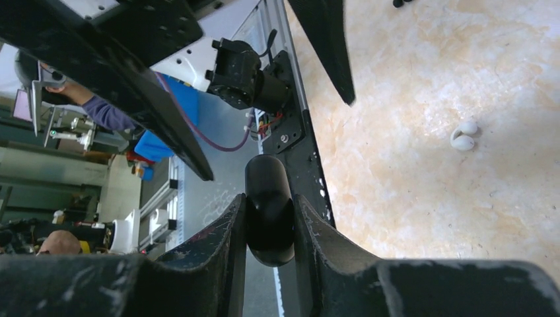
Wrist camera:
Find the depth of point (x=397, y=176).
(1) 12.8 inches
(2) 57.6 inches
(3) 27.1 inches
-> (1) 12.8 inches
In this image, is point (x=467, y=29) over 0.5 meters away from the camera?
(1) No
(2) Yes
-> (1) No
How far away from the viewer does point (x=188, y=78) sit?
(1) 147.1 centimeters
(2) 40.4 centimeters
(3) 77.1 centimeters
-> (2) 40.4 centimeters
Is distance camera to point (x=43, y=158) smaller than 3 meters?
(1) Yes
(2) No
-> (2) No
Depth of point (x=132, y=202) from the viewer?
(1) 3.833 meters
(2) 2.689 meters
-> (1) 3.833 meters
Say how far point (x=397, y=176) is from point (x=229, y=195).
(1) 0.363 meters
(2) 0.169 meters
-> (1) 0.363 meters
